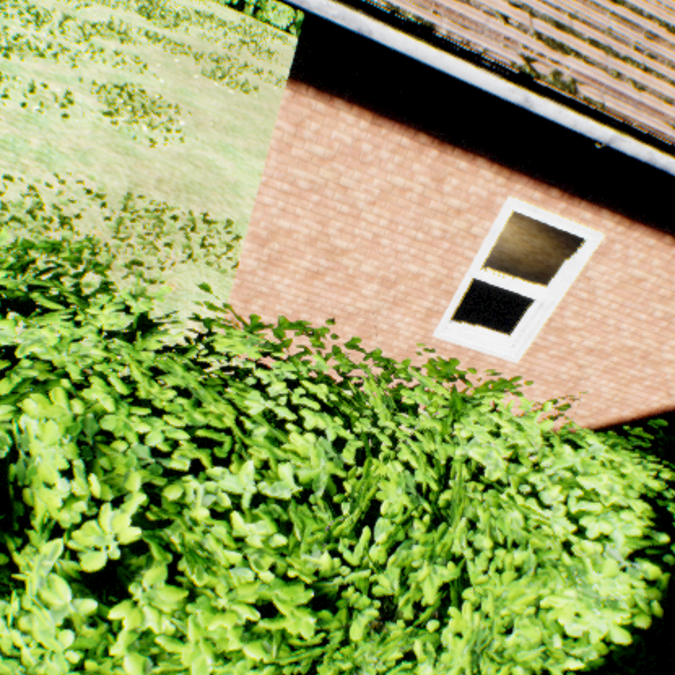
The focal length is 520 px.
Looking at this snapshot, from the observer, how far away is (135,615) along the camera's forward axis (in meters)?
1.39

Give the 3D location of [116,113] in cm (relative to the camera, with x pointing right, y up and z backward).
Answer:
(-410, 419, -1023)

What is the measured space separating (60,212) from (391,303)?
172 inches

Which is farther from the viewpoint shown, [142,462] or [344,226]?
[344,226]

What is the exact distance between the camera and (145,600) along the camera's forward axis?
1.42 meters

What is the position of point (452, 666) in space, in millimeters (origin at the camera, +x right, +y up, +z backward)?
(396, -1116, -1702)

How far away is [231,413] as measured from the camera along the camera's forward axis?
207 centimetres

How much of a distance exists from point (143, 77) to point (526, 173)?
1131 centimetres

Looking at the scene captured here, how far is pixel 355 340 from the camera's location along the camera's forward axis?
7.97ft

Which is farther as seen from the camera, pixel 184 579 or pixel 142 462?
pixel 184 579

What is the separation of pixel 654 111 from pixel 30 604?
4.99m

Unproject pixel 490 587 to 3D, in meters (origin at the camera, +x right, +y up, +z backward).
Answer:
(0.52, -0.84, -1.69)

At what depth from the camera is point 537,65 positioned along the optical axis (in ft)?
12.7

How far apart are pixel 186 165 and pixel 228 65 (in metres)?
9.50

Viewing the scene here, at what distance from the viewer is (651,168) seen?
4.04 metres

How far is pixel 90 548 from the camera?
148 cm

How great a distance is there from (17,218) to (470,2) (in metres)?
5.35

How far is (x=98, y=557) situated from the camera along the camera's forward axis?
4.71 feet

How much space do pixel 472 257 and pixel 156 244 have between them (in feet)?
13.7

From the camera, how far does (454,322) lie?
808 centimetres

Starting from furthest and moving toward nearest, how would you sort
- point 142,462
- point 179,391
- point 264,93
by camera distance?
1. point 264,93
2. point 179,391
3. point 142,462

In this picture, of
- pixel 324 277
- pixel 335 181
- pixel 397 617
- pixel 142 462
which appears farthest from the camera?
pixel 324 277
